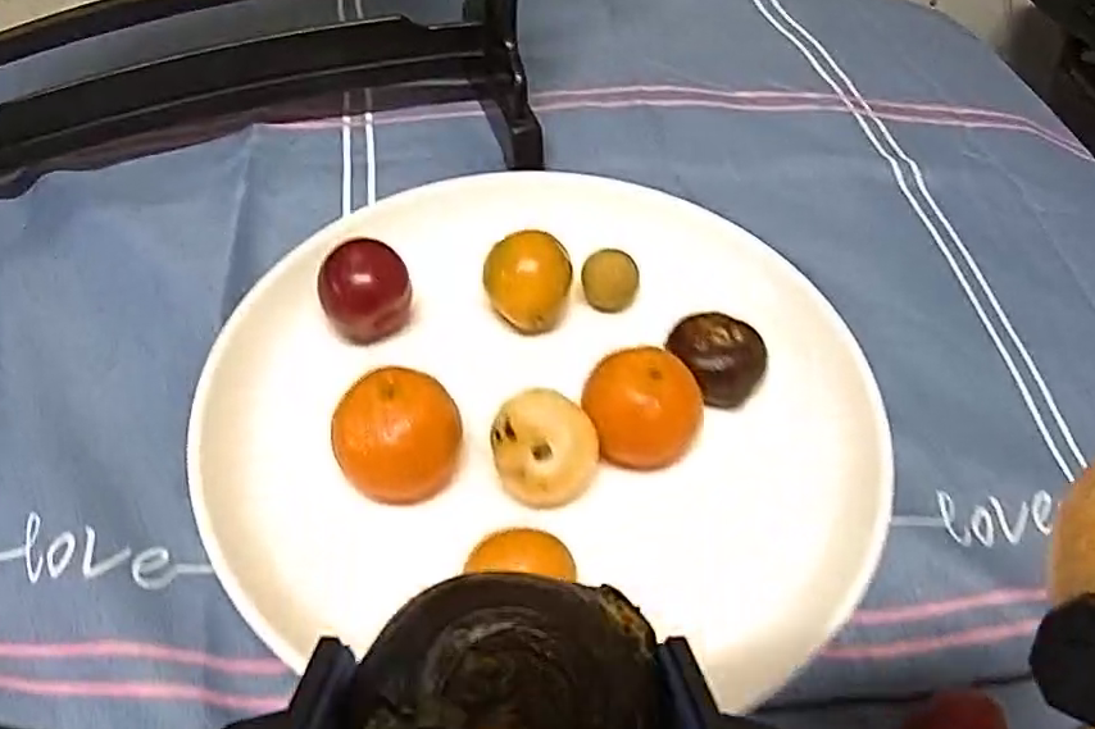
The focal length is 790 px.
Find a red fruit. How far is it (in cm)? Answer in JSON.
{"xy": [367, 290], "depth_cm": 29.8}
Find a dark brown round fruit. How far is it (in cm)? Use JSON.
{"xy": [730, 359], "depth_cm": 29.1}
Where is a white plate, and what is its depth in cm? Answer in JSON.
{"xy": [752, 545], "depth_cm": 27.0}
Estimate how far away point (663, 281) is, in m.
0.335
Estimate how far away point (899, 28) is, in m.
0.501
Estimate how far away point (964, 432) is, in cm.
30.4
